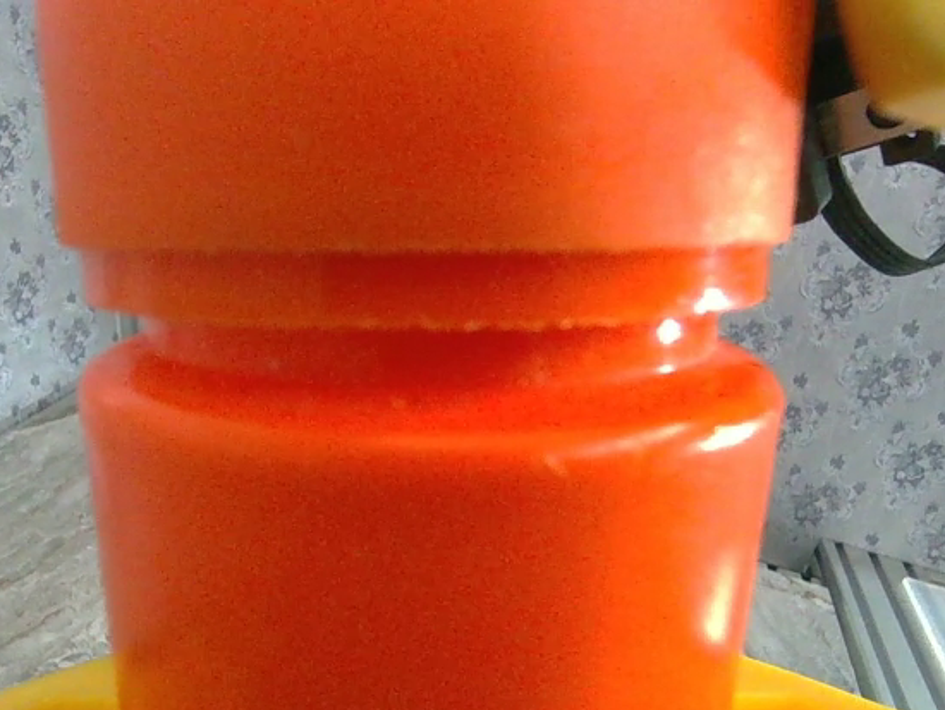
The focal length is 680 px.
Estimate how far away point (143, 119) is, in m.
0.043
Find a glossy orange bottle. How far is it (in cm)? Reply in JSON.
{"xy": [430, 437], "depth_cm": 4.4}
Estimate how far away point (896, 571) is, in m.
0.604
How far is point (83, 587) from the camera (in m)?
0.453
